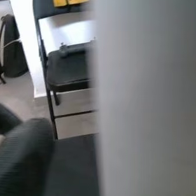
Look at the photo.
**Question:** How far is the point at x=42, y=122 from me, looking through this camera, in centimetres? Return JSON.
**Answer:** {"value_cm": 9.4}

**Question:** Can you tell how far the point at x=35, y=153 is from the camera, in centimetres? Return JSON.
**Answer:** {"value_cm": 7.8}

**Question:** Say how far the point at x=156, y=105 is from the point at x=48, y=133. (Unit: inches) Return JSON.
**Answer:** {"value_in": 1.9}

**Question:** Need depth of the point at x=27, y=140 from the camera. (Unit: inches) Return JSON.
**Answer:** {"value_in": 3.2}

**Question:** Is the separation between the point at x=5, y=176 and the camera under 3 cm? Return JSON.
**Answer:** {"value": false}

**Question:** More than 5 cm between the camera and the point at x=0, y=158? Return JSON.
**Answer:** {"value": true}

